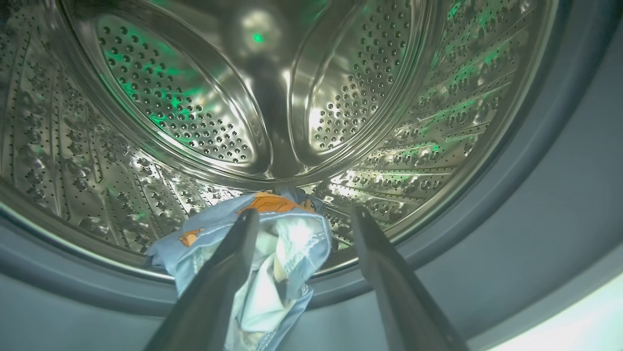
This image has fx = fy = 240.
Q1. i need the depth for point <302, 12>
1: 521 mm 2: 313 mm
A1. 2

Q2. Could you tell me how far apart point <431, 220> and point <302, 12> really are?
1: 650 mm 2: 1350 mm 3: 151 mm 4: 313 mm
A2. 4

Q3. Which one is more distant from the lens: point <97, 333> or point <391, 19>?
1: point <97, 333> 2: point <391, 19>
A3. 2

